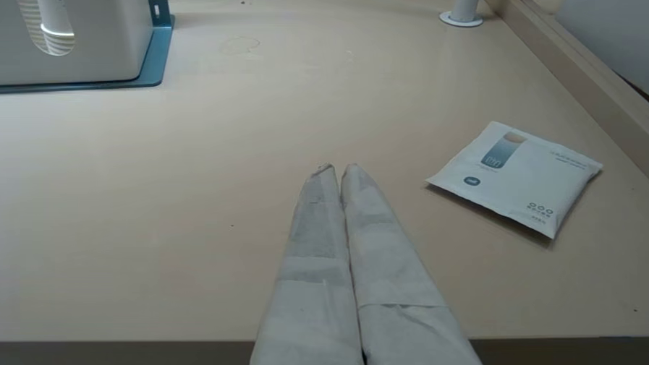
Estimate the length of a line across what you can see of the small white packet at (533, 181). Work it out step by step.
Physical size ≈ 9.5 cm
Opposite edges: (463, 149), (574, 200)
Size in the image = √((574 - 463)² + (200 - 149)²) = 122 px
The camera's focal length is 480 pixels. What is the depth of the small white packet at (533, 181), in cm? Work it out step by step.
Depth = focal length · physical size / size in the image = 480 · 9.5 / 122 = 37.4 cm
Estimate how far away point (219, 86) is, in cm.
49.4
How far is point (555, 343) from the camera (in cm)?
28.3
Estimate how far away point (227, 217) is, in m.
0.348
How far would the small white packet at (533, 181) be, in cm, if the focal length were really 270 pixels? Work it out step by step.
Depth = focal length · physical size / size in the image = 270 · 9.5 / 122 = 21.0 cm
